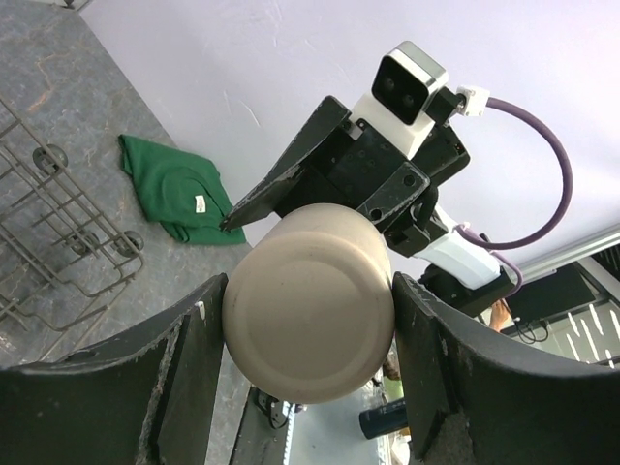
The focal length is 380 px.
* **range to the spot at <547, 108>:** 778 mm.
* **distant one of the spot at <22, 38>, the spot at <147, 446>:** The spot at <22, 38>.
* **more remote of the spot at <412, 234> and the spot at <21, 67>:** The spot at <21, 67>.
* **further back: the spot at <154, 236> or the spot at <385, 395>:** The spot at <385, 395>.
